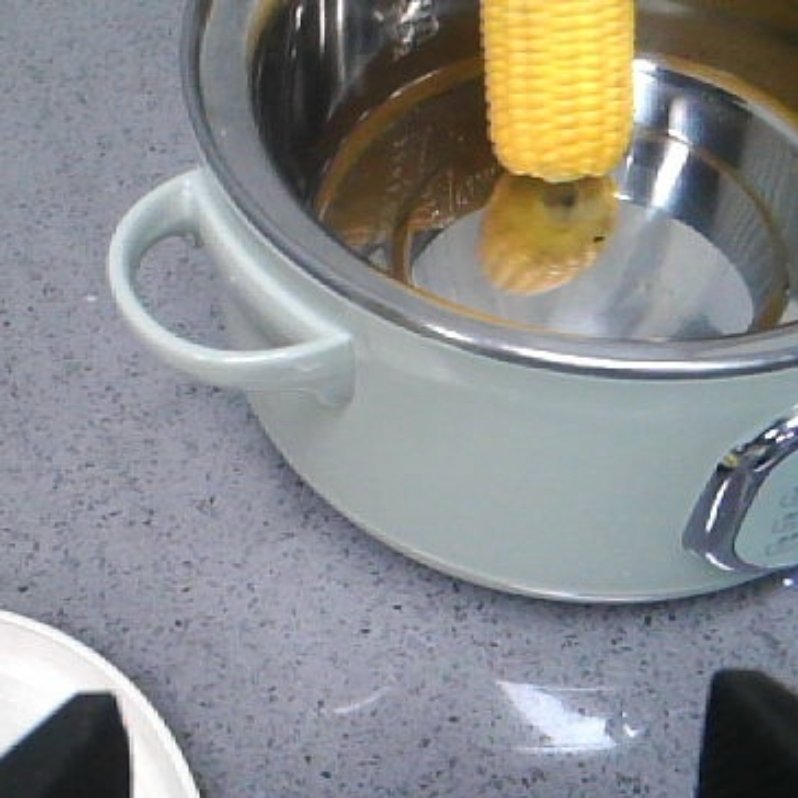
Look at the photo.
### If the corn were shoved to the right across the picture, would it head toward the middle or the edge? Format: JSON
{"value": "the edge"}

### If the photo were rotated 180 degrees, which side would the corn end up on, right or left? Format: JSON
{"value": "left"}

